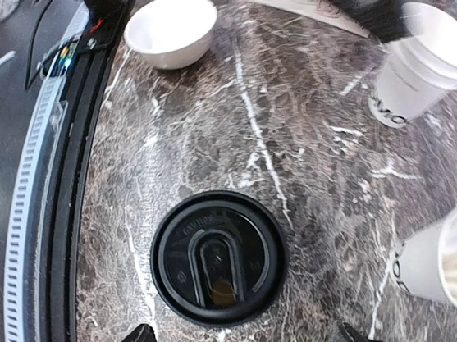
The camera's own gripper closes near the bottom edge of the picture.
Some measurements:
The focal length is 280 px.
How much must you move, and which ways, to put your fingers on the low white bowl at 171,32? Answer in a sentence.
Measured from the fingertips in the gripper frame, the low white bowl at 171,32 lies 10.1 cm to the left, 14.9 cm up and 33.9 cm forward.
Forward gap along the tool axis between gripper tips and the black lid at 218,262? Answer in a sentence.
In the pointing direction, the distance still to close between the jaws and the black lid at 218,262 is 6.7 cm.
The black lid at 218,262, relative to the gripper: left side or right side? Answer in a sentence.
To line up with the black lid at 218,262, the gripper must shift left.
